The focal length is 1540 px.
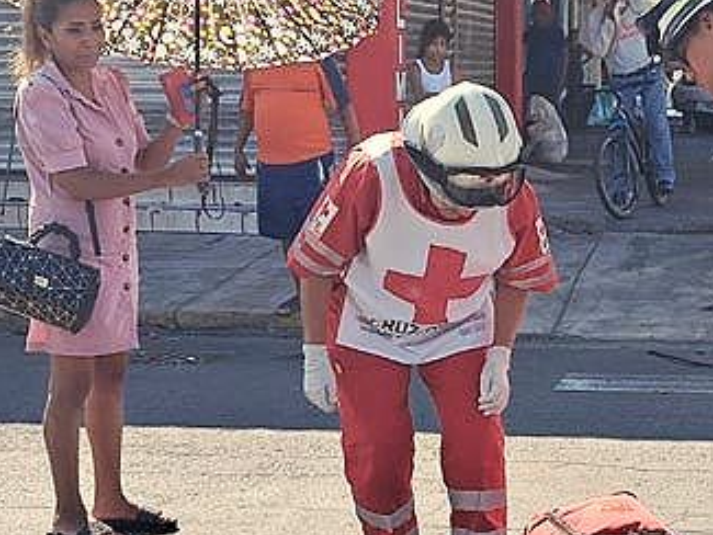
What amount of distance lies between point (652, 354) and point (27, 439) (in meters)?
3.52

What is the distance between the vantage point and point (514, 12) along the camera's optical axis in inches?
706

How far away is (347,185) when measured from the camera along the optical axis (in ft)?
13.8

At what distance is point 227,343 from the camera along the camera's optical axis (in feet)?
29.5

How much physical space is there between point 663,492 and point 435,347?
1.96 m

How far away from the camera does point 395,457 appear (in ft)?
14.2

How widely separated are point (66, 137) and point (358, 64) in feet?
23.4

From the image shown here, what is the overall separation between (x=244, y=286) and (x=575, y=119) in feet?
42.7

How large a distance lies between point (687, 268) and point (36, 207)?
20.7 ft

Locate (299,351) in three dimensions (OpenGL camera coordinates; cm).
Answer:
(-32, -47, -858)

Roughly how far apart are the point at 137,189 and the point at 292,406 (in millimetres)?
2478

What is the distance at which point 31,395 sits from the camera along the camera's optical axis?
7.63m

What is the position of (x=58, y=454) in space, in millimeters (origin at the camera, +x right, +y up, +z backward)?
(-1024, -644, -5275)

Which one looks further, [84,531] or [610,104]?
[610,104]

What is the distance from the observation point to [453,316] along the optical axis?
4298 mm

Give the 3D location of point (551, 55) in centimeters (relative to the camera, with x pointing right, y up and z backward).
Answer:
(238, 257, -1896)

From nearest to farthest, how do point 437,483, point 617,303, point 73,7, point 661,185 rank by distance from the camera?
point 73,7 < point 437,483 < point 617,303 < point 661,185

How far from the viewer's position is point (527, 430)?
6.86 meters

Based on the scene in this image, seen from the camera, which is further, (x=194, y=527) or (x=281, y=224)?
(x=281, y=224)

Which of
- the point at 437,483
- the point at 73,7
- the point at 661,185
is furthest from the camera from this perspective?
the point at 661,185

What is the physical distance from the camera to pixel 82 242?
5149 mm

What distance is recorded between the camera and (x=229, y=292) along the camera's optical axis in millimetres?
9966

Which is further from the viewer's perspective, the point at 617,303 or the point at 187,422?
the point at 617,303
